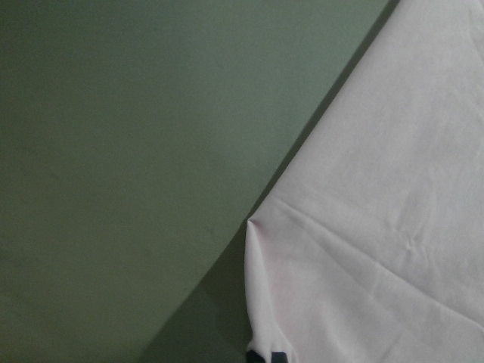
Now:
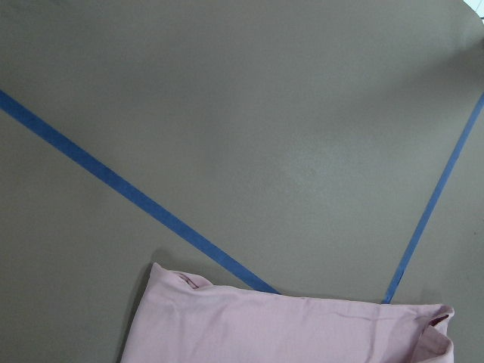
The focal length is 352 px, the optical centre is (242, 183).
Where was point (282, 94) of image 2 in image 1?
out of view
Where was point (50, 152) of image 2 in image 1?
out of view
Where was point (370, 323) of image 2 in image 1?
out of view
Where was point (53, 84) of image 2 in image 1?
out of view
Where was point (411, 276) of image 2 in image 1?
out of view
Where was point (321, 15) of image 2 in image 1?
out of view
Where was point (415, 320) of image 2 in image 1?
out of view
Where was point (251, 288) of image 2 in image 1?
out of view
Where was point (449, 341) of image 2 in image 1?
out of view
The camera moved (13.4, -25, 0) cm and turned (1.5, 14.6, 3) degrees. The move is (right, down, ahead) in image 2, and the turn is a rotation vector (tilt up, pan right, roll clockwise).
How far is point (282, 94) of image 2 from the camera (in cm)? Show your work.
In image 1: out of view, so can't triangulate
Depth ≈ 31.1 cm
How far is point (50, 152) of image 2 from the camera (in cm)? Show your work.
In image 1: out of view, so can't triangulate
Depth ≈ 23.8 cm
